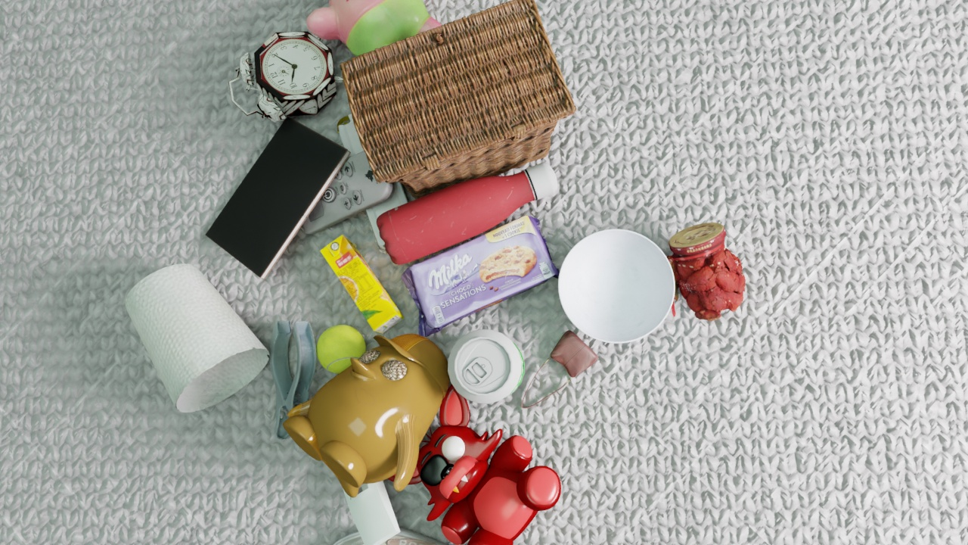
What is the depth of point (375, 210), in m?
0.960
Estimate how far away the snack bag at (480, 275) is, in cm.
93.1
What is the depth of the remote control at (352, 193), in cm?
96.1
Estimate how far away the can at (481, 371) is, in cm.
87.1
